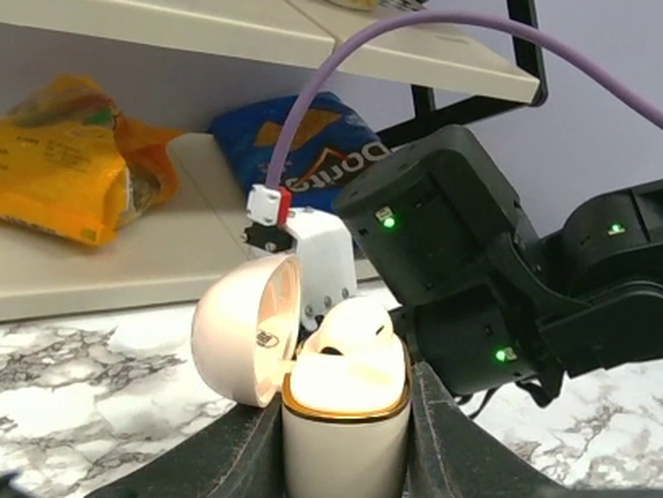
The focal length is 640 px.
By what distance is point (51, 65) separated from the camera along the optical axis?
624 millimetres

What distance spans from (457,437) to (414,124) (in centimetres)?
66.6

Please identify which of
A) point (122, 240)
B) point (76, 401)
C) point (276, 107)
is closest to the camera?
point (76, 401)

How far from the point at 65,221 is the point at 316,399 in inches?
16.30

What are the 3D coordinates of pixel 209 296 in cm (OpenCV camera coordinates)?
(-2.0, 0.8, 10.9)

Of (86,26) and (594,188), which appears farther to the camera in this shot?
(594,188)

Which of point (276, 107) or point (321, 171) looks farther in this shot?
point (276, 107)

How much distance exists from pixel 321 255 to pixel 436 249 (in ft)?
0.310

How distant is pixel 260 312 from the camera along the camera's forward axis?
0.346 feet

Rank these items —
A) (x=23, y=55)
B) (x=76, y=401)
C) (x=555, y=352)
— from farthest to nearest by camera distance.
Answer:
(x=23, y=55)
(x=76, y=401)
(x=555, y=352)

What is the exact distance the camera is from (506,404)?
0.561 metres

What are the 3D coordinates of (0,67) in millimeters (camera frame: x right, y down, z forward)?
(-295, -161, 603)

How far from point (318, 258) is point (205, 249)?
22.6 cm

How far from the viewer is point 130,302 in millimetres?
498

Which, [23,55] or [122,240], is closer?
[122,240]

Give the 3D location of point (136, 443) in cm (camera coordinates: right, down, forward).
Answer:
(-12.5, 12.5, 40.9)

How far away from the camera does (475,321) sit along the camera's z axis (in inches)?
11.43

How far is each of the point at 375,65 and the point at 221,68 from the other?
0.298 m

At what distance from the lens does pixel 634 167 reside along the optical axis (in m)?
0.799

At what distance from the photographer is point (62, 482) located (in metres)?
0.371

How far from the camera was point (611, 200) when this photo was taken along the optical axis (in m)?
0.289

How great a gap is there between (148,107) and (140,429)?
39.6 centimetres

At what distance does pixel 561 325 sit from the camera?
0.852ft
